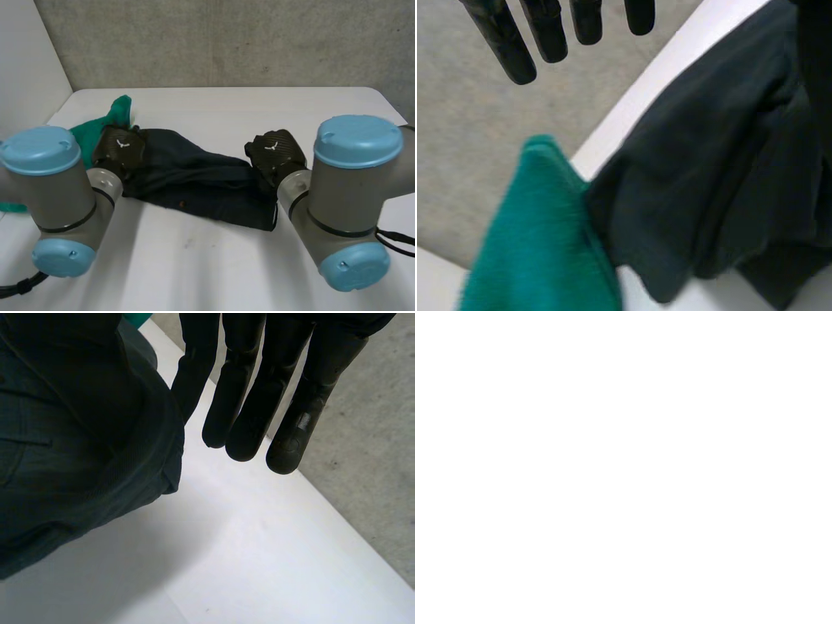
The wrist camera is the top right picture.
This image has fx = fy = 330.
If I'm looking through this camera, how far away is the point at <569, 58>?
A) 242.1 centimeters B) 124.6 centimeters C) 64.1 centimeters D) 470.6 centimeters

C)

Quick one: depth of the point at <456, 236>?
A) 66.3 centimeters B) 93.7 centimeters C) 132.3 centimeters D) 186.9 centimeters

A)

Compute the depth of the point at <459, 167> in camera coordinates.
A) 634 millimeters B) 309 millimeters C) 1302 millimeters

A)

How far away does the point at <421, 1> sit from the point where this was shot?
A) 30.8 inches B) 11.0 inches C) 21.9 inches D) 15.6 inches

C)

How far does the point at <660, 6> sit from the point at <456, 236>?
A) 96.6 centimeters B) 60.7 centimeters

B)

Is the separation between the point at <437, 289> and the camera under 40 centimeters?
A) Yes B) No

B)

